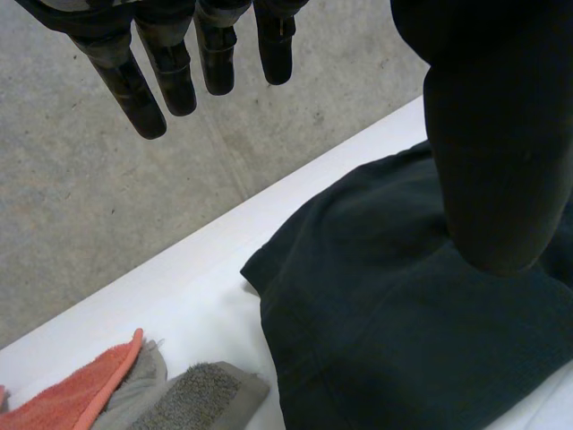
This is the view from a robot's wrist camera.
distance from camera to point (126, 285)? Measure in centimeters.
52.4
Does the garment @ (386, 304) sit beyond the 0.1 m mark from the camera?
Yes.
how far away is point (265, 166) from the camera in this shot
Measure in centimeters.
67.1
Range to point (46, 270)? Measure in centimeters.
51.3
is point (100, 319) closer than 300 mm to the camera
No.
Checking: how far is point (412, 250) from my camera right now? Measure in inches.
10.4
